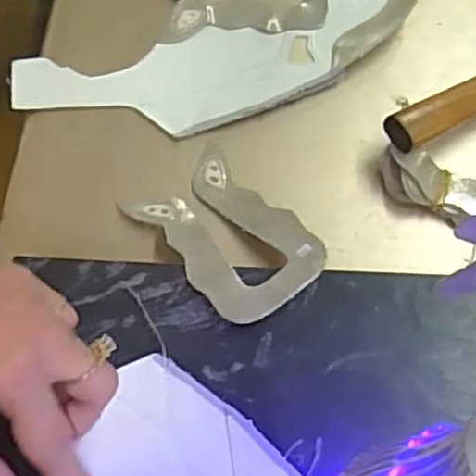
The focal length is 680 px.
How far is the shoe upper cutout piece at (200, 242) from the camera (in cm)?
36.7
